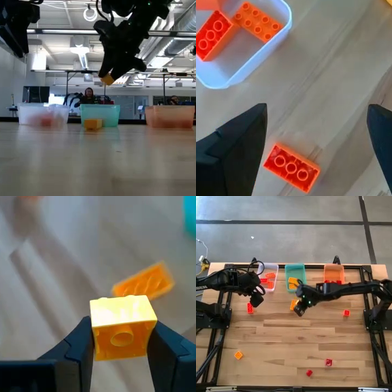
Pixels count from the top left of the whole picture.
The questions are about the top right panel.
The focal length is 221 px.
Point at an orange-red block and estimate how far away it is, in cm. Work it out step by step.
Location: (290, 167)
Edge pixels: (269, 153), (315, 181)
Span in pixels = sqrt((315 - 269)**2 + (181 - 153)**2) = 54 px
Actual span ~ 6.5 cm
Distance from the camera = focal length * actual span / span in pixels = 221 * 6.5 / 54 = 26.6 cm
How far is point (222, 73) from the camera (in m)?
0.302
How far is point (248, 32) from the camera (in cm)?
30.9
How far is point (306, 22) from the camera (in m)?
0.308
